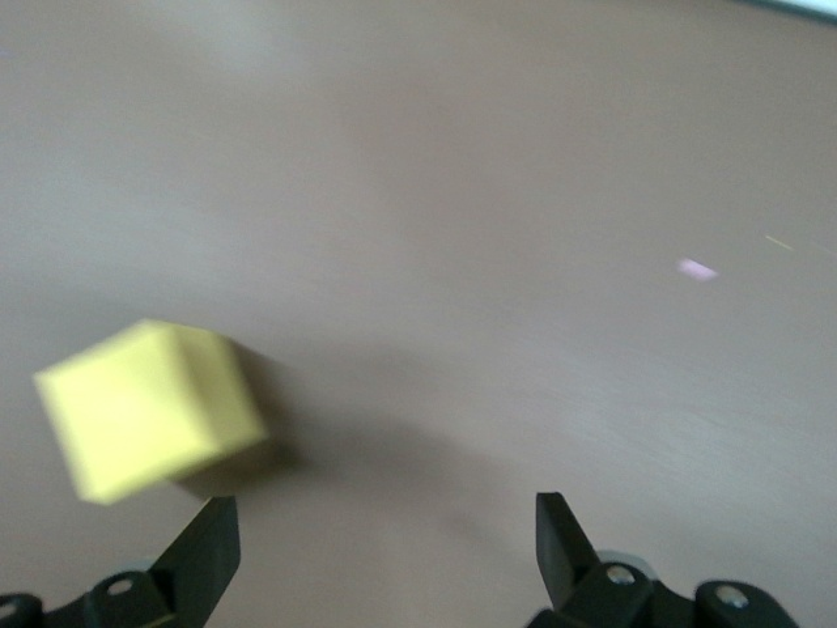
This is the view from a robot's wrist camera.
Please say if the loose yellow block located at (148,407) is on the left or right of the tool. left
Homework: in the wrist camera image, how far above or below the gripper axis is the loose yellow block located at (148,407) (mm)? A rough figure will do. Say it as you would aloud. thirteen millimetres up
Determine if the end effector, advanced 150 millimetres along its pointing direction, would still be short of the loose yellow block located at (148,407). no
